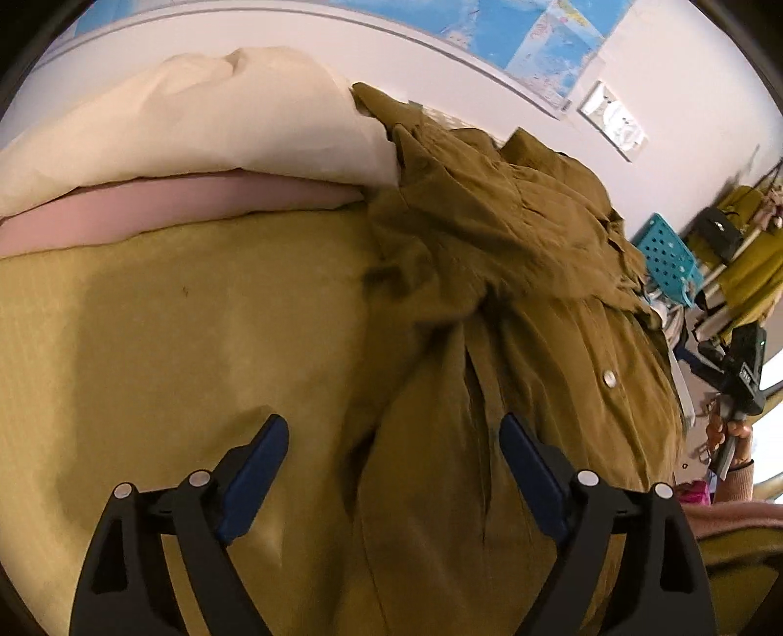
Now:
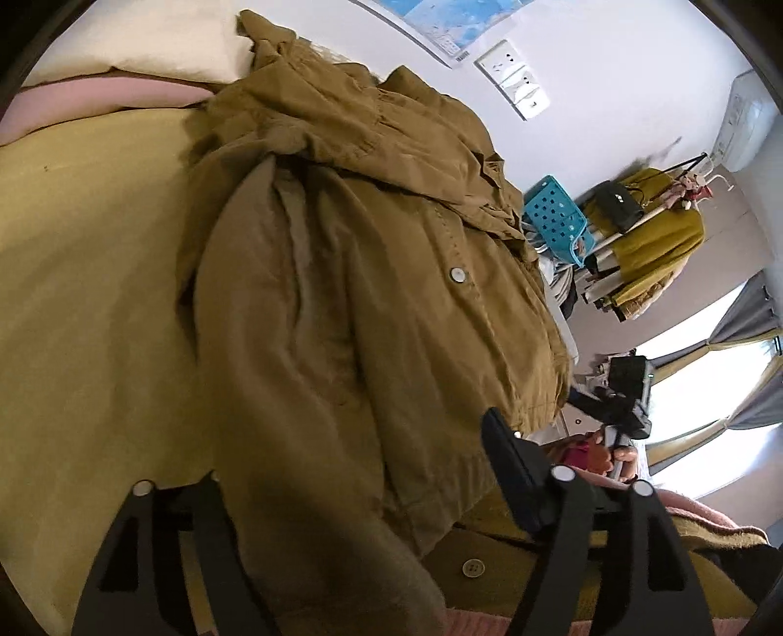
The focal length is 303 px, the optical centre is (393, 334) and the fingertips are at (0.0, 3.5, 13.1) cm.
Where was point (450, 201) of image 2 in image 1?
[597, 294]
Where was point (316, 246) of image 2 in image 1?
[508, 391]
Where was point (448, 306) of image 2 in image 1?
[602, 414]
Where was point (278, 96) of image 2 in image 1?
[451, 219]
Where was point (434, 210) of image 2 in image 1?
[585, 306]
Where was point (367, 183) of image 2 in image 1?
[538, 303]
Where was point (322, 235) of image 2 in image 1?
[514, 380]
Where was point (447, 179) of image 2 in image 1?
[596, 275]
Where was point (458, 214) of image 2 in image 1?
[601, 301]
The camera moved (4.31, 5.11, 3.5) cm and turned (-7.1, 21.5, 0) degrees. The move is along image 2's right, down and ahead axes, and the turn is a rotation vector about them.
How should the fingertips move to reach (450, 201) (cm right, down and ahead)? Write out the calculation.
In image 1: (597, 294)
Lens distortion: too large to triangulate
Depth ≈ 26.2 cm
Right of the camera ≈ 5.3 cm
Down from the camera ≈ -12.5 cm
From the fingertips = (right, down, depth) − fingertips = (5.3, -12.5, 26.2) − (0.0, 3.5, 13.1) = (5.3, -16.0, 13.1) cm
Between the fingers? no
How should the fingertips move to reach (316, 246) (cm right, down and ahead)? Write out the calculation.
In image 1: (508, 391)
Lens distortion: too large to triangulate
Depth ≈ 15.3 cm
Right of the camera ≈ -4.1 cm
Down from the camera ≈ -4.7 cm
From the fingertips = (right, down, depth) − fingertips = (-4.1, -4.7, 15.3) − (0.0, 3.5, 13.1) = (-4.1, -8.2, 2.2) cm
Between the fingers? no
